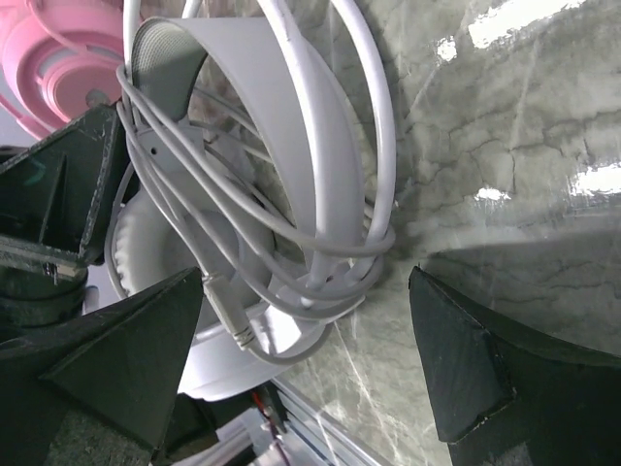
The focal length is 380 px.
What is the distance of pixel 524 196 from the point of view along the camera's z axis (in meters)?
0.105

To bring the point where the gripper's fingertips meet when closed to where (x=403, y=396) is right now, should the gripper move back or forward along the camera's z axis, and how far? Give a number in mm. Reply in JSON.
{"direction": "forward", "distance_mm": 57}

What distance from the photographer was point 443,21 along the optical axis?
104 millimetres

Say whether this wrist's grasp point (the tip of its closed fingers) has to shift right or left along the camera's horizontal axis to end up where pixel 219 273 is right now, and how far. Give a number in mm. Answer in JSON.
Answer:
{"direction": "left", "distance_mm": 37}

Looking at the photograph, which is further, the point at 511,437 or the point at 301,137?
the point at 301,137

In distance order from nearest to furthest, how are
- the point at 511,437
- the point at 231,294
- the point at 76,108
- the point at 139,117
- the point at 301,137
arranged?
1. the point at 511,437
2. the point at 301,137
3. the point at 231,294
4. the point at 139,117
5. the point at 76,108

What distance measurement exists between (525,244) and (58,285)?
267 millimetres

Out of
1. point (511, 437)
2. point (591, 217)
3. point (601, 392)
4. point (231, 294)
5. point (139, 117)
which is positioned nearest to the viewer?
point (601, 392)

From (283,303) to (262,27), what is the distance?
0.098 meters

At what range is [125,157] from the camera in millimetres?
209

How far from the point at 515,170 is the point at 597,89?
0.027 m

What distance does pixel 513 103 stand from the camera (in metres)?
0.097

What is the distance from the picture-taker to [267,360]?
0.520ft

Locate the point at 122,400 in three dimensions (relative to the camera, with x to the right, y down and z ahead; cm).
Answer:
(-4.7, 4.1, 9.1)

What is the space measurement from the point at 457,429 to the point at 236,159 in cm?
20.9

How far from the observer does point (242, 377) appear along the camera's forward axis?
17.7 centimetres

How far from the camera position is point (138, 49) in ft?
0.576

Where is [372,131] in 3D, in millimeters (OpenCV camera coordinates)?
(21, -38, 144)

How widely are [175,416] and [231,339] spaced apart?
34.8cm

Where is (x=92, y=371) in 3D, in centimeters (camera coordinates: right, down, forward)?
(-4.7, 2.9, 7.9)

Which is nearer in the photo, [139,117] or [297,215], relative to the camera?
[297,215]

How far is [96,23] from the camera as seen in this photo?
0.253m

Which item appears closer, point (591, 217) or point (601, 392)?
point (601, 392)

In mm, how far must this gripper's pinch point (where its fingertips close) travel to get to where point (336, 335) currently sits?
108

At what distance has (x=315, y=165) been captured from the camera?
0.113 m

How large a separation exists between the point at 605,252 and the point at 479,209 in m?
0.035

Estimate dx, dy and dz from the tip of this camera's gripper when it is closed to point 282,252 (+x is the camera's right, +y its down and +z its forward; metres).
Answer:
(-0.017, -0.005, 0.092)
